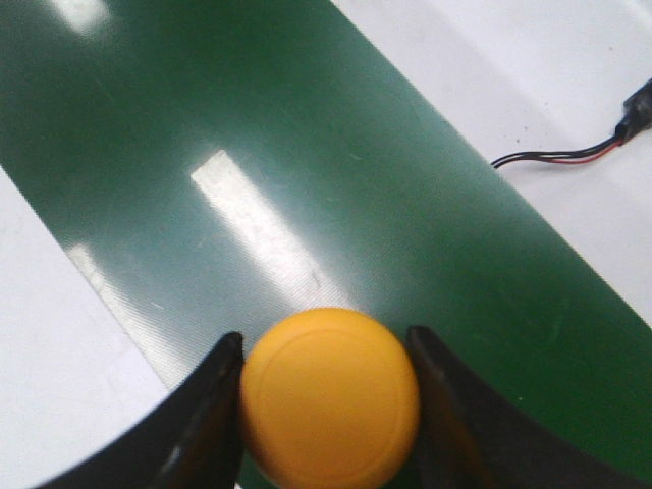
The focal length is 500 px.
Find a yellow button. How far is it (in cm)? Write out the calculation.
Location: (329, 399)
Opposite edges: (241, 398), (418, 398)
Apparent size = 418 − 241 = 177 px
Actual size ≈ 3.5 cm
Distance = focal length × actual size / apparent size = 500 × 3.5 / 177 = 9.9 cm
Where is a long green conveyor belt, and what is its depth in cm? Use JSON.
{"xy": [236, 168], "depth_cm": 20.1}
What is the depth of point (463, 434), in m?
0.075
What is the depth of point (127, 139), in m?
0.206
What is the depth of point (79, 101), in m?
0.210
